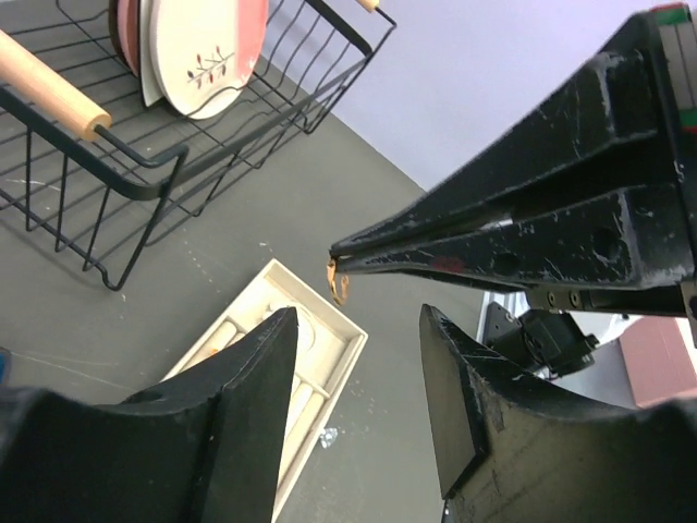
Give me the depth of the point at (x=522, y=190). 121 mm.
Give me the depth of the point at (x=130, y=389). 337 mm.
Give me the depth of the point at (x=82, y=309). 348 mm.
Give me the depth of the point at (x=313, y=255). 521 mm.
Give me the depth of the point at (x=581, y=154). 101 mm.
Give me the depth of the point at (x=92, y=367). 330 mm.
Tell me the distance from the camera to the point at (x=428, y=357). 128 mm.
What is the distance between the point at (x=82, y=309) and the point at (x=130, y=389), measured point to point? 78 mm.
